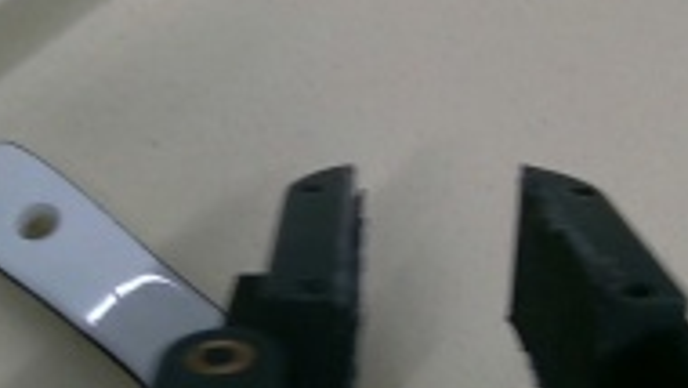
1. i need the depth for pixel (421, 9)
I need it in cm. Roughly is fine.
Pixel (421, 9) appears at a camera distance of 16 cm.
2. Depth reading at pixel (505, 244) in cm? Roughly is fine.
The image puts pixel (505, 244) at a depth of 14 cm.
3. Tell me how far into the scene the white ceramic spoon at (77, 252) sits, measured from the camera. I need it in cm. Roughly is fine.
The white ceramic spoon at (77, 252) has a depth from the camera of 13 cm.
4. Is it pixel (229, 194) or pixel (338, 364) that's farther from the camera?
Between pixel (229, 194) and pixel (338, 364), the one lying at greater depth is pixel (229, 194).
5. What's the range from the camera to pixel (48, 215) in cm? Roughly is fine.
The estimated depth of pixel (48, 215) from the camera is 13 cm.
6. I'd like the distance from the camera to pixel (487, 299). I need it in cm. Roughly is fine.
Pixel (487, 299) is at a depth of 14 cm.
